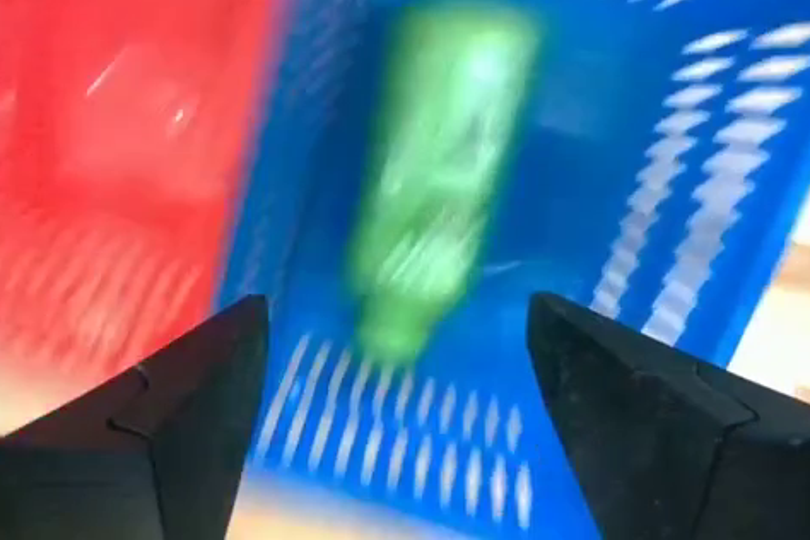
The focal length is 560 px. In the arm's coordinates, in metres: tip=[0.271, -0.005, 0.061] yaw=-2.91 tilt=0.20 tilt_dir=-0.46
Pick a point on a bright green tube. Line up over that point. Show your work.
Bright green tube: pixel (438, 181)
Going straight down, the gripper lands at: (420, 262)
Offset right in the image ≈ 0.004 m
Offset up in the image ≈ 0.022 m
Image right, in the arm's axes = (cos(yaw), sin(yaw)) = (cos(-2.91), sin(-2.91)) = (-0.973, -0.230)
Image up, in the arm's axes = (-sin(yaw), cos(yaw)) = (0.230, -0.973)
Move = offset right × image right + offset up × image up = 0.004 × (-0.973, -0.230) + 0.022 × (0.230, -0.973) = (0.001, -0.022) m
Target = tip + move = (0.271, -0.005) + (0.001, -0.022) = (0.272, -0.027) m
Length of the move = √(0.001² + (-0.022)²) = 0.022 m
Lined up to begin with (within 0.02 m)? 0.022 ≥ 0.02, so no
